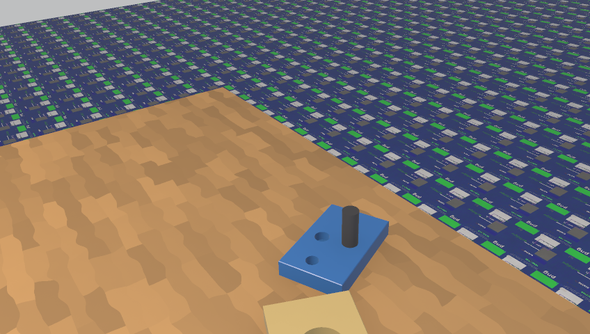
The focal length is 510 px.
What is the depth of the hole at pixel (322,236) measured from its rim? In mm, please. 8 mm
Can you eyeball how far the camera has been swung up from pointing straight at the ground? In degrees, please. 60 deg
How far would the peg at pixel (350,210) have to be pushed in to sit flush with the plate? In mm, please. 31 mm
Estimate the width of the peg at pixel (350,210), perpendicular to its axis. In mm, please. 13 mm
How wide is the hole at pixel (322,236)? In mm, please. 12 mm
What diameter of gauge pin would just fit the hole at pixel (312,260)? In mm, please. 10 mm
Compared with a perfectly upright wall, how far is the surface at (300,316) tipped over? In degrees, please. 90 deg
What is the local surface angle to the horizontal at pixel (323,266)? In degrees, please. 0 deg
